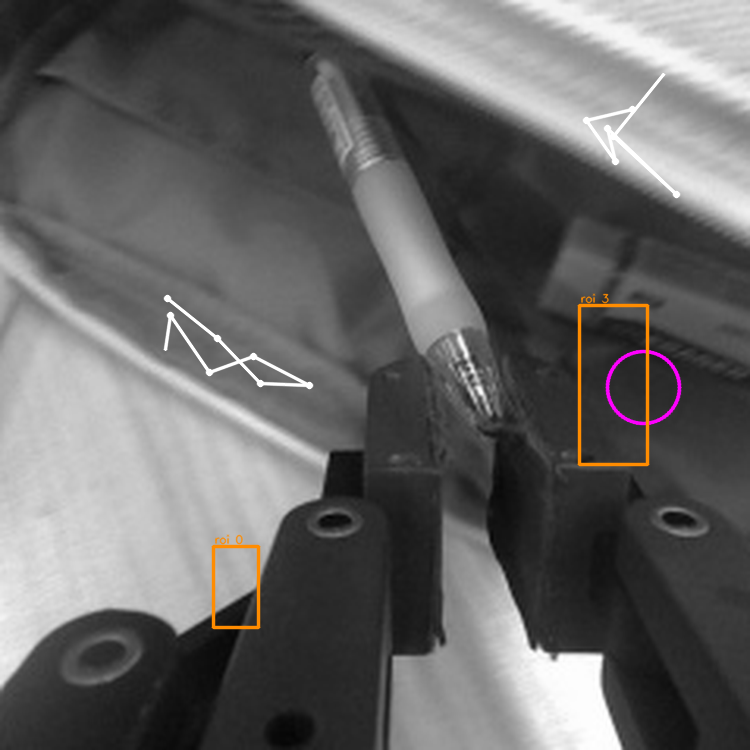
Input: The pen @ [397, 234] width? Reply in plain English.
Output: Around 1 cm, I'd say.
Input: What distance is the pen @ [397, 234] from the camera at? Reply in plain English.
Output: Approximately 11 cm.
